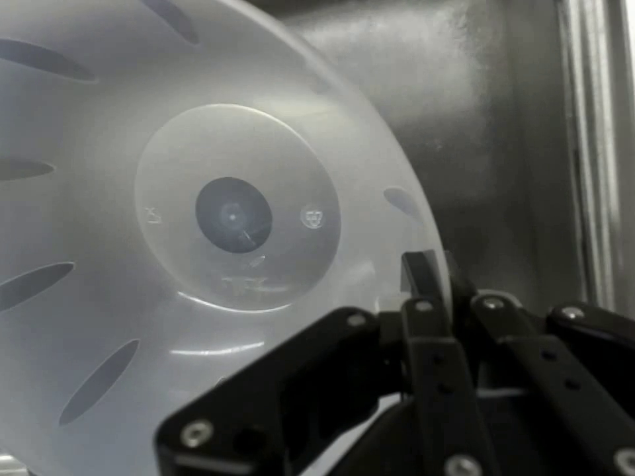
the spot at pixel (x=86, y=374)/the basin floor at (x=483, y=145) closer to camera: The spot at pixel (x=86, y=374).
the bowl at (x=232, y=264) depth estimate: 9.5 inches.
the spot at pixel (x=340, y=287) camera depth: 8.7 inches.
